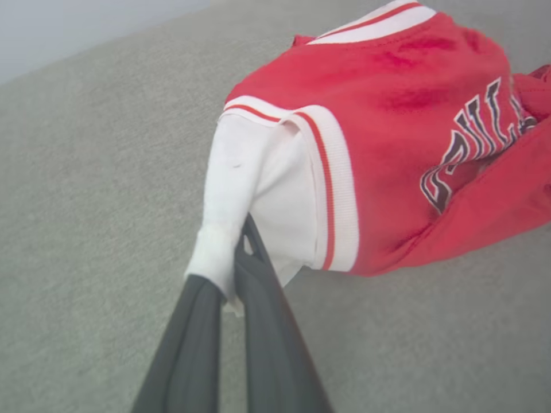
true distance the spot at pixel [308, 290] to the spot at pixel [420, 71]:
14.6 centimeters
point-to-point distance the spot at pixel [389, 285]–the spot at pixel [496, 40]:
29.9 centimeters
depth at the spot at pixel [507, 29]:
31.7 centimeters
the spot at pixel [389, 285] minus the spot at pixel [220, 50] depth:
-9.0 centimeters
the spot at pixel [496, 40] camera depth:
30.4 centimeters
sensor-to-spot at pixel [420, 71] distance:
16.4 centimeters
